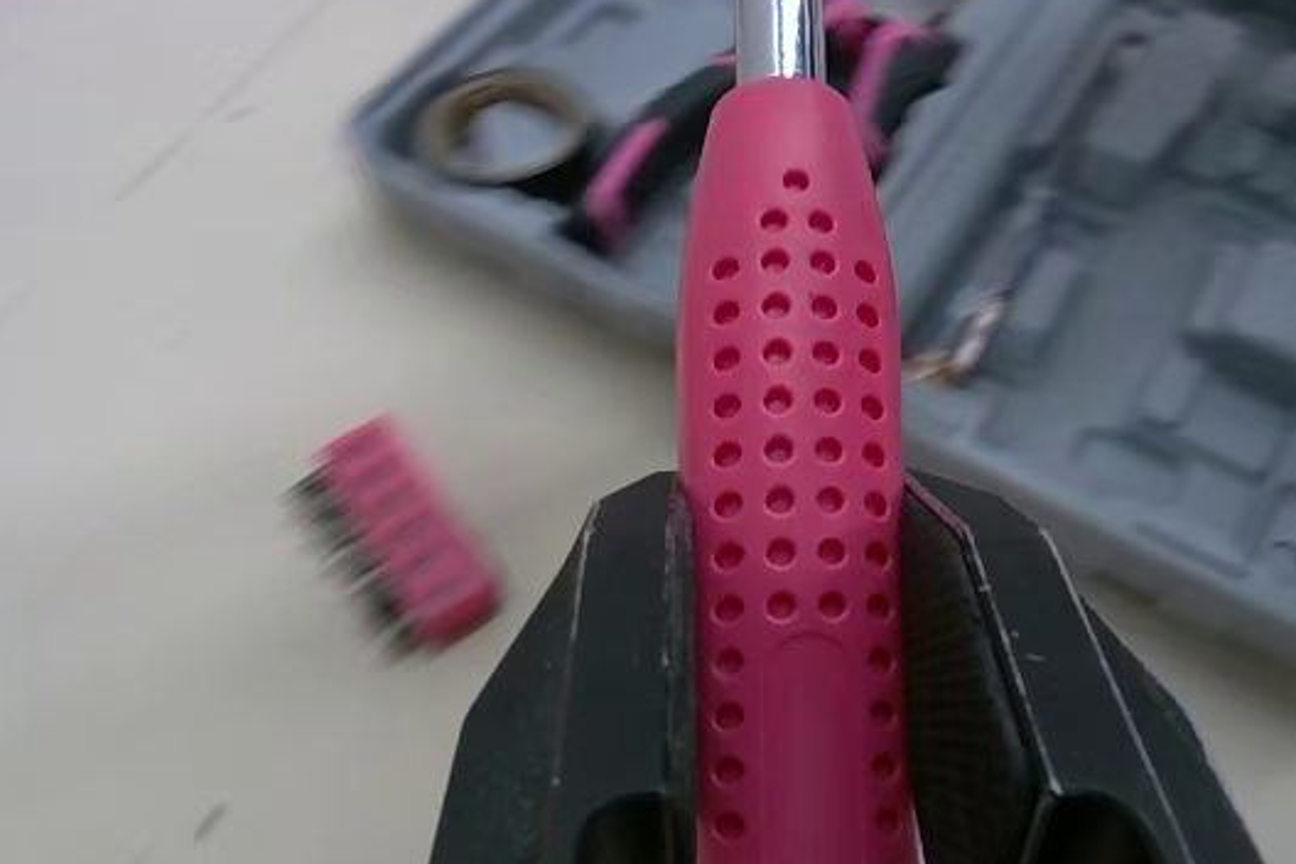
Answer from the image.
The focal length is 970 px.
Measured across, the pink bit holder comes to 2.6 centimeters.
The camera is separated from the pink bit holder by 19.8 centimeters.
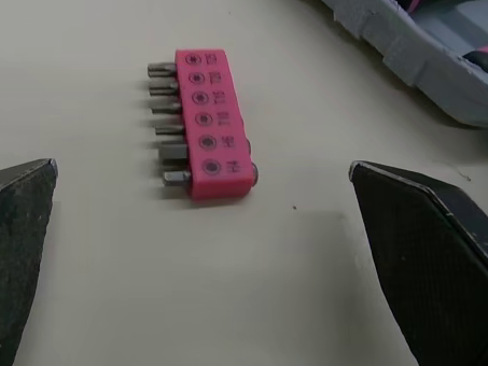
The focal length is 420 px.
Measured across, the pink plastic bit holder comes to 2.3 centimeters.
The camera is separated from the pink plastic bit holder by 11.0 centimeters.
